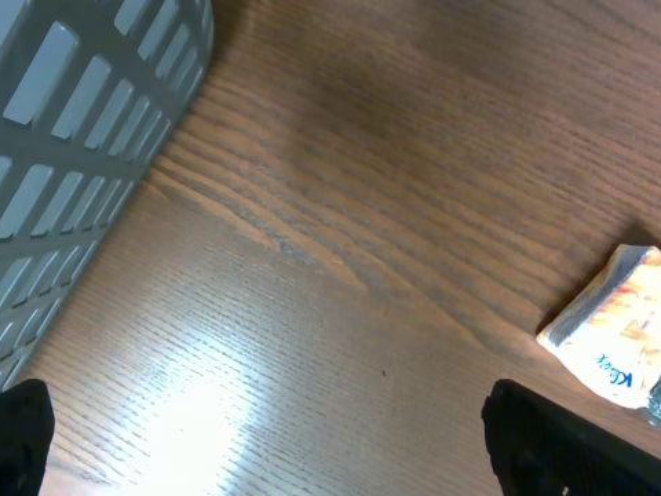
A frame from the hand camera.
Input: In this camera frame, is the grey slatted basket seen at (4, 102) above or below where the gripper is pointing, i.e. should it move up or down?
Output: Nudge it up.
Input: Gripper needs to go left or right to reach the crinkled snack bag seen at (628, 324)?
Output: Right, I think.
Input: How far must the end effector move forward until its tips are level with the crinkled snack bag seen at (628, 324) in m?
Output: Approx. 0.120 meters.
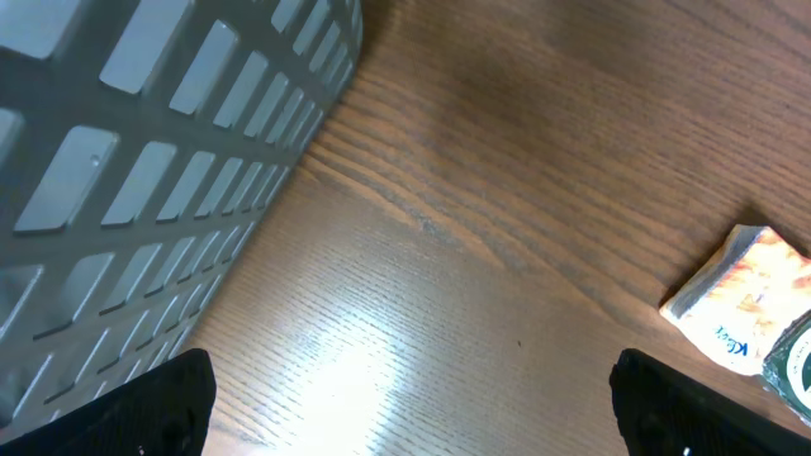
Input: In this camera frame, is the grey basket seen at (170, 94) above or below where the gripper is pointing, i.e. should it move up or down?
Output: Nudge it up.
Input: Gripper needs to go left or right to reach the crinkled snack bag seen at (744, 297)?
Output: Right, I think.
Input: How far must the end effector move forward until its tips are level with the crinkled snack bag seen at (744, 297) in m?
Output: Approx. 0.122 meters.
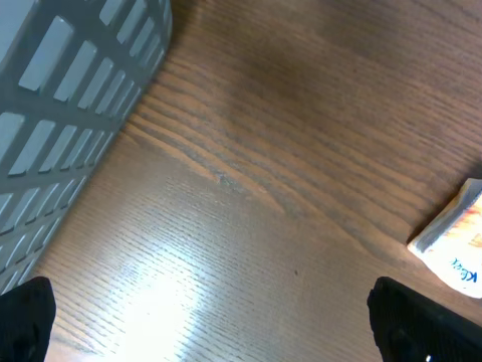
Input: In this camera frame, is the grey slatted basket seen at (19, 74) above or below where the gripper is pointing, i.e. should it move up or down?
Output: Nudge it up.
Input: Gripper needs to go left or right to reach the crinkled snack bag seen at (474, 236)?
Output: Right, I think.
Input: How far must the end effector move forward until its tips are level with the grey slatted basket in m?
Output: Approx. 0.049 meters.
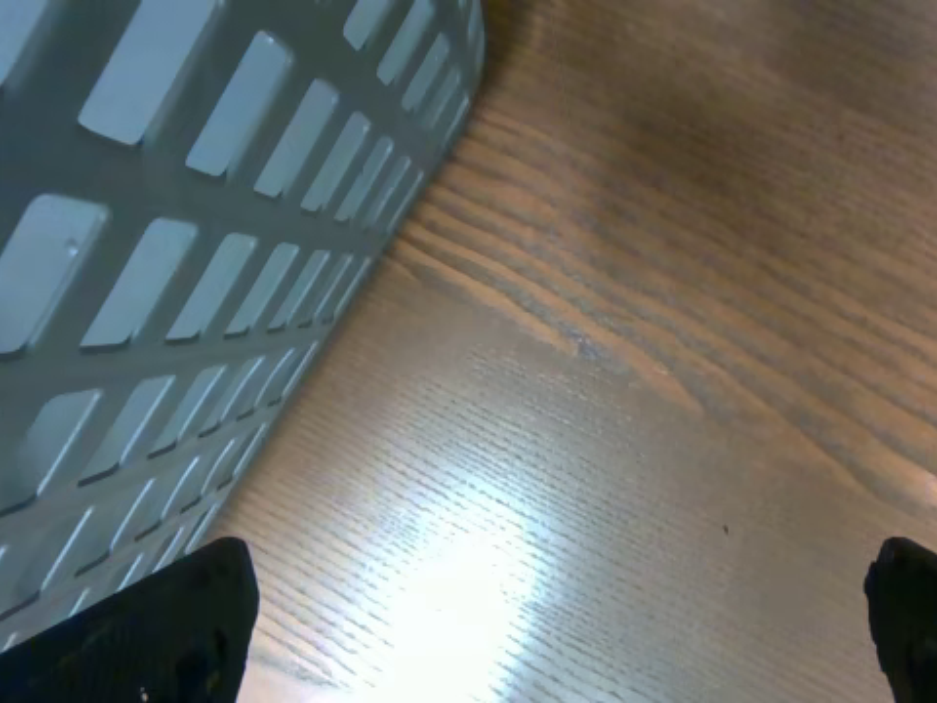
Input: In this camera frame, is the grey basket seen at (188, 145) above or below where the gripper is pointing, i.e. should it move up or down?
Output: Nudge it up.
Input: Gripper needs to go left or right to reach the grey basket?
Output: Left, I think.
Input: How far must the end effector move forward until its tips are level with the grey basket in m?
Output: Approx. 0.049 meters.
